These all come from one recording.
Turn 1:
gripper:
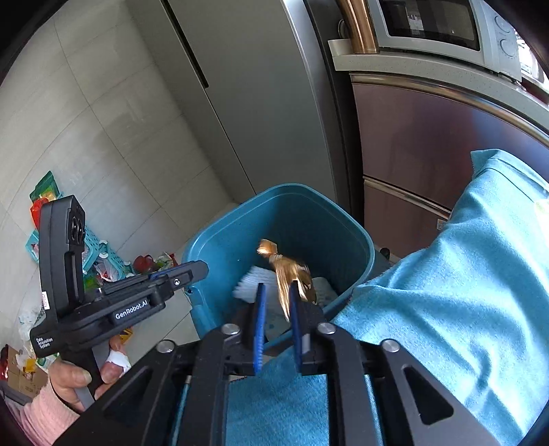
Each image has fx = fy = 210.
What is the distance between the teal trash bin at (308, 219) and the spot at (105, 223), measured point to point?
120.0 cm
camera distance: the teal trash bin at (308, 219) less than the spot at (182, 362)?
nope
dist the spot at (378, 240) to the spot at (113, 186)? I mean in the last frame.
130.0 cm
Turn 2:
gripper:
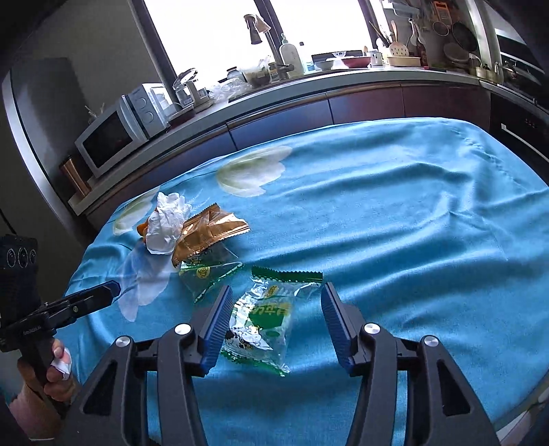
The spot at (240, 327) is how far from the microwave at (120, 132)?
87.2 cm
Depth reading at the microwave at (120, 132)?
57.6 cm
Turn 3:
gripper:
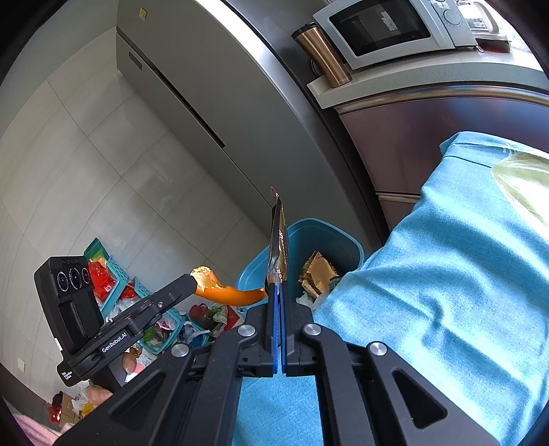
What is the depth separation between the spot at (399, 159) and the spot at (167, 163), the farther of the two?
62.2 cm
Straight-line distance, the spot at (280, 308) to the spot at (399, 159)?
54.7 cm
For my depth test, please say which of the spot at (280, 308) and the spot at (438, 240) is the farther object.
the spot at (438, 240)
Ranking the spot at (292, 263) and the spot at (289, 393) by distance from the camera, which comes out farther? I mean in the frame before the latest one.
the spot at (292, 263)
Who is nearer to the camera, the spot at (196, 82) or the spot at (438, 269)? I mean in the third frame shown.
the spot at (438, 269)
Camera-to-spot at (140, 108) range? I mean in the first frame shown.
77.7 cm
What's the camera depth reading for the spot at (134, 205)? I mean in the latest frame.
101.4 cm
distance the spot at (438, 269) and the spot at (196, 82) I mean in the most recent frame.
78.7 cm
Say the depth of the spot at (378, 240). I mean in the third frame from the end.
72.3 cm
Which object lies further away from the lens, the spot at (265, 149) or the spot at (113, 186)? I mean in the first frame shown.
the spot at (113, 186)
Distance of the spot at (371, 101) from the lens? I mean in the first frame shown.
37.1 cm
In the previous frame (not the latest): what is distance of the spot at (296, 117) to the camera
55.8 cm
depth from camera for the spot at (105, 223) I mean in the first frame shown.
91.1 cm
